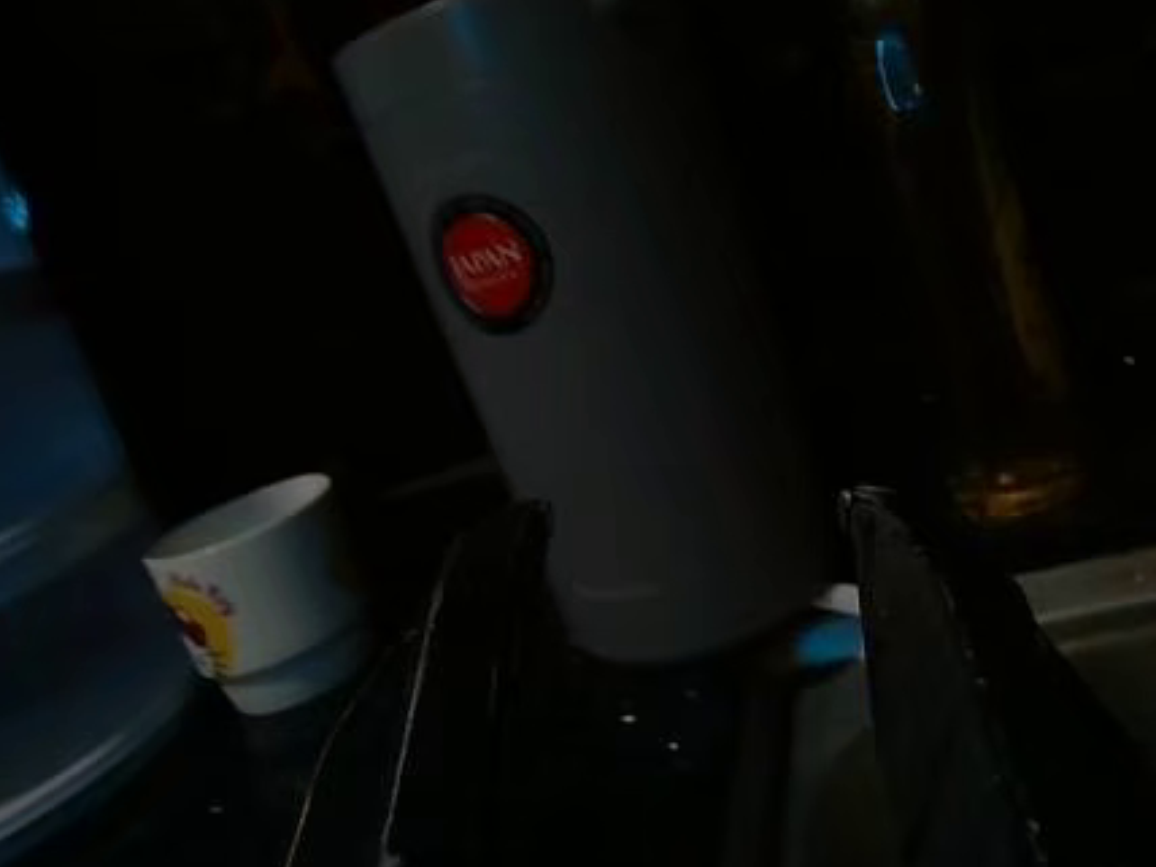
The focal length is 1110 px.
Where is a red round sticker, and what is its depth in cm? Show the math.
Location: (487, 252)
Endpoints: (490, 212), (490, 320)
Apparent size = 320 − 212 = 108 px
Real size ≈ 3.7 cm
Distance from the camera = focal length × real size / apparent size = 1110 × 3.7 / 108 = 38.0 cm
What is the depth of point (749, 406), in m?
0.389
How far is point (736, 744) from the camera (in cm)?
37.1
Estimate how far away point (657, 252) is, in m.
0.369
